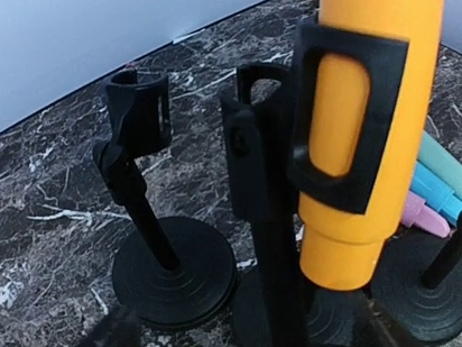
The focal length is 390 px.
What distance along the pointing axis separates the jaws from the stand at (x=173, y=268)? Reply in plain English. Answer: Counting only the direction the gripper points, the stand at (x=173, y=268) is ahead of the jaw tips by 16.6 centimeters.
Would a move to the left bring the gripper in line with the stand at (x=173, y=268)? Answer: yes
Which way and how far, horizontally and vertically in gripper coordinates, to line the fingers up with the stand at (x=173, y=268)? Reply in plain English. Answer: To center the stand at (x=173, y=268) on the tool axis, the gripper moves 5.8 centimeters left and 15.3 centimeters down.
